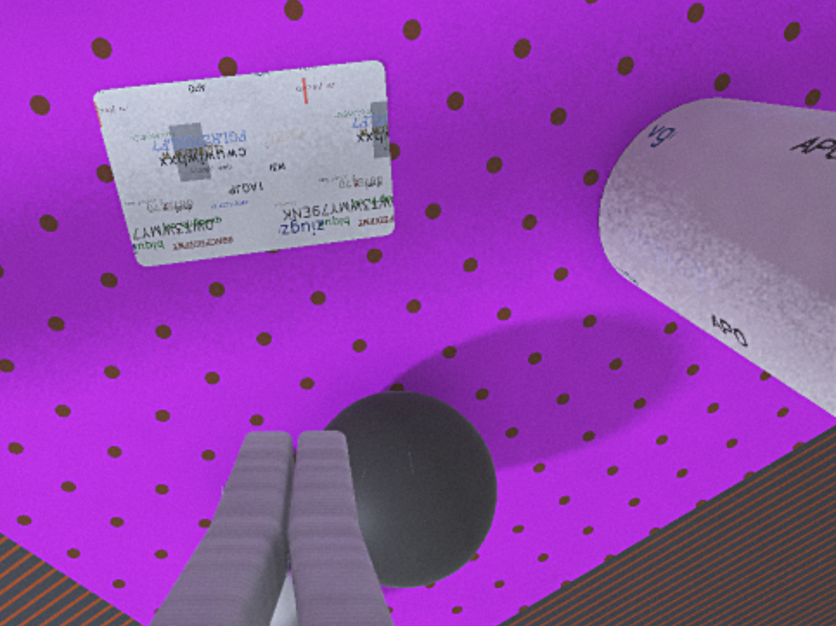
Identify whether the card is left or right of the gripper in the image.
Left, that's it.
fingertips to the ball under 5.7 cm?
No
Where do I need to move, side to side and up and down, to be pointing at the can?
Correction is 10.3 cm right and 1.8 cm up.
